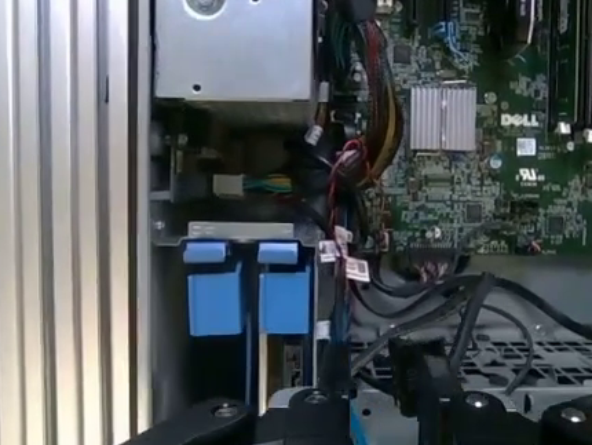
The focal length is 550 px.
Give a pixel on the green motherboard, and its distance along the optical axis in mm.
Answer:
[561, 68], 344 mm

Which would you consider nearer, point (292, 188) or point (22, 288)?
point (292, 188)

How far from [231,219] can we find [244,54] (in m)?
0.10

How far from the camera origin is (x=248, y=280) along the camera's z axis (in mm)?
246

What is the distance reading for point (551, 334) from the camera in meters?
0.38

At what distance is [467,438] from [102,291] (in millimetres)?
329

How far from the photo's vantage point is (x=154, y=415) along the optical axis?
23.7 centimetres

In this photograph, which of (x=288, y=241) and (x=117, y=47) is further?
(x=117, y=47)

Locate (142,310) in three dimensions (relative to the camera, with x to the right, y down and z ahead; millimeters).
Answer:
(-60, 35, 223)

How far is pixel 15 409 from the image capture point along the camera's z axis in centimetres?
38.9

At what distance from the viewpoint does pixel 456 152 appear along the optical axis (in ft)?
1.19

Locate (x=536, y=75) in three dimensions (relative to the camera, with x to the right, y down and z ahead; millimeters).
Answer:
(165, -101, 357)

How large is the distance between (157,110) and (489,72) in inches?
9.27

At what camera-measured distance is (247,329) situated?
253 mm

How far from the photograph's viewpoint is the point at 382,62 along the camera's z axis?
0.29m

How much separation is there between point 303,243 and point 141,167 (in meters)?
0.07

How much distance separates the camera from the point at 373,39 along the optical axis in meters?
0.29

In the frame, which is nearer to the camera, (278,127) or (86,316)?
(278,127)

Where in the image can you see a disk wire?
(472, 316)
